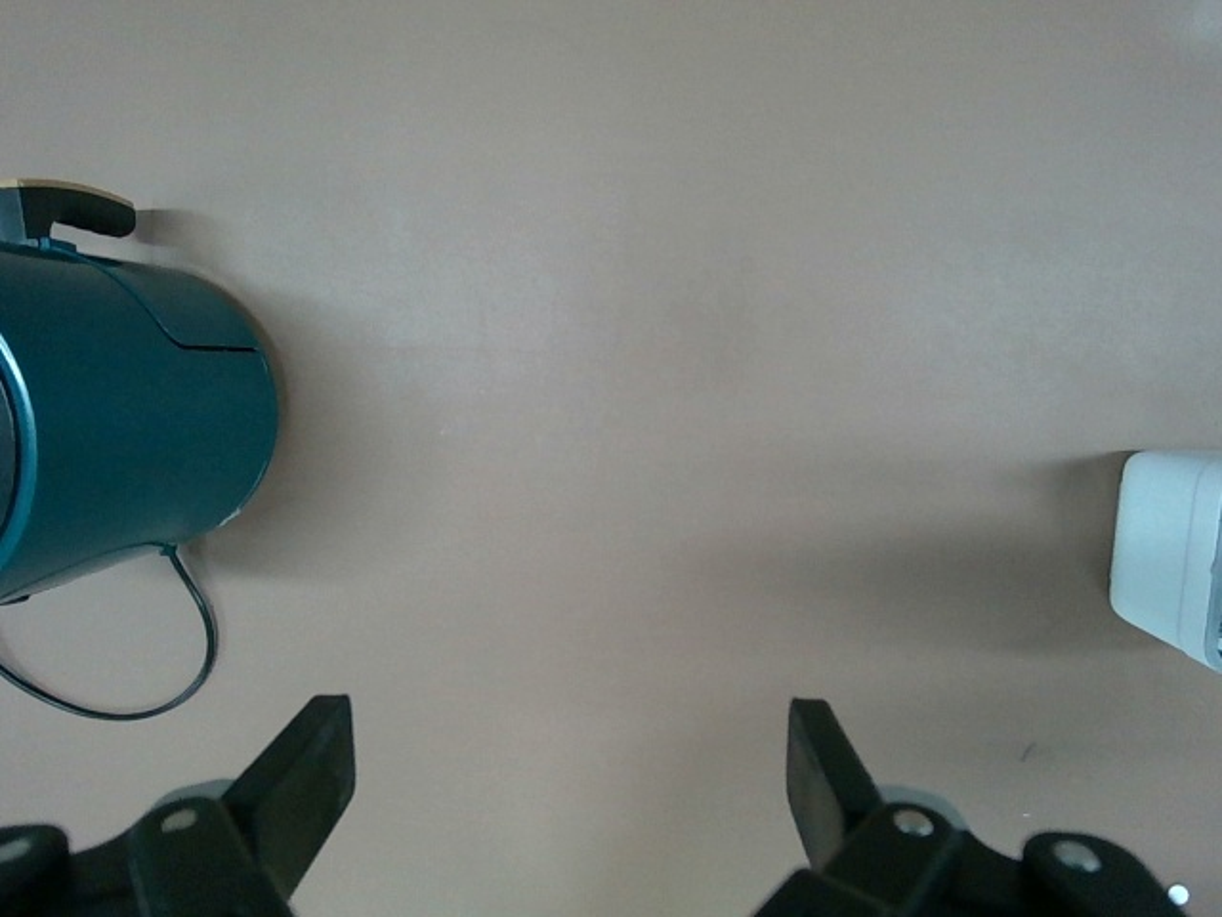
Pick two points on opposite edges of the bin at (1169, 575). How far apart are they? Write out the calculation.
Physical size: about 14.2 cm
Edges: (1165, 451), (1165, 642)
Size in pixels = 642 - 451 = 191 px
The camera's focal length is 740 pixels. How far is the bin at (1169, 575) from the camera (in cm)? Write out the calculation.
Depth = focal length * physical size / size in pixels = 740 * 14.2 / 191 = 55.0 cm
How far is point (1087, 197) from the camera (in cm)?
57.7
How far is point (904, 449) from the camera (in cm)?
60.6
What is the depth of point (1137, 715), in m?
0.623
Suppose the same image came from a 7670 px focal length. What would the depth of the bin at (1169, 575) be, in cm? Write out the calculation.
Depth = focal length * physical size / size in pixels = 7670 * 14.2 / 191 = 570.2 cm
